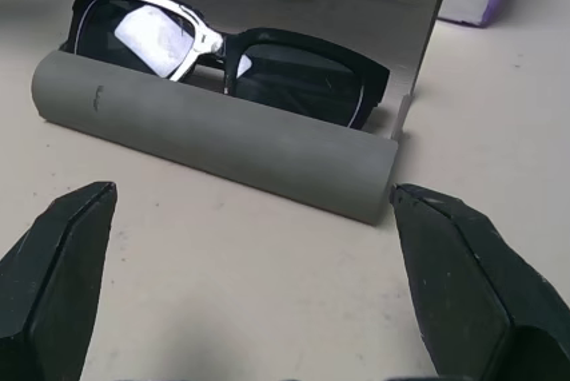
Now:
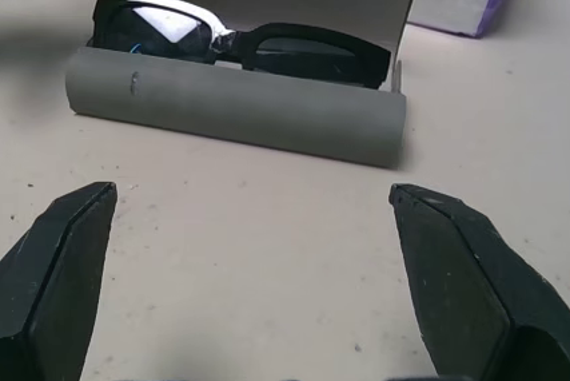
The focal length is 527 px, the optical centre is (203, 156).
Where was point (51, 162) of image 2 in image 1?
[14, 182]
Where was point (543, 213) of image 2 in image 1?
[550, 233]
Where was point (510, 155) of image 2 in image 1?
[514, 165]
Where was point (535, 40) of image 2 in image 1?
[545, 28]
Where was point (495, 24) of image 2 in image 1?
[502, 11]
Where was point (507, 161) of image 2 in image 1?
[511, 171]
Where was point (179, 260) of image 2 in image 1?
[147, 296]
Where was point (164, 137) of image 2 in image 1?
[137, 150]
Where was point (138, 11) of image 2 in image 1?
moved
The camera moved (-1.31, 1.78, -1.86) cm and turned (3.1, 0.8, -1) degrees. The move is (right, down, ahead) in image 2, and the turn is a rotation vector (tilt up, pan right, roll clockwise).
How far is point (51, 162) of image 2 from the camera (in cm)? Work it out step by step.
Match in image 1: (14, 182)
Lens distortion: small
With the camera's turn undone = (14, 182) rotated by (-3.1, -0.8, 1) degrees = (4, 207)
Parallax in x = 4 - 51 = -47 px
Pixels from centre = 4 - 203 = -199 px
Depth = (focal length * move right - pixels from centre * move ahead) / parallax = (527 * (-1.31) - (-199) * (-1.86)) / (-47) = (-690.37 - 370.14) / (-47) = -1060.51 / (-47) = 22.6 cm
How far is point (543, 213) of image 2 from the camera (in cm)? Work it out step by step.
Match in image 1: (550, 233)
Lens distortion: small
With the camera's turn undone = (550, 233) rotated by (-3.1, -0.8, 1) degrees = (541, 268)
Parallax in y = 268 - 213 = 55 px
Pixels from centre = 268 - 156 = 112 px
Depth = (focal length * move down - pixels from centre * move ahead) / parallax = (527 * 1.78 - 112 * (-1.86)) / 55 = (938.06 - (-208.32)) / 55 = 1146.38 / 55 = 20.8 cm
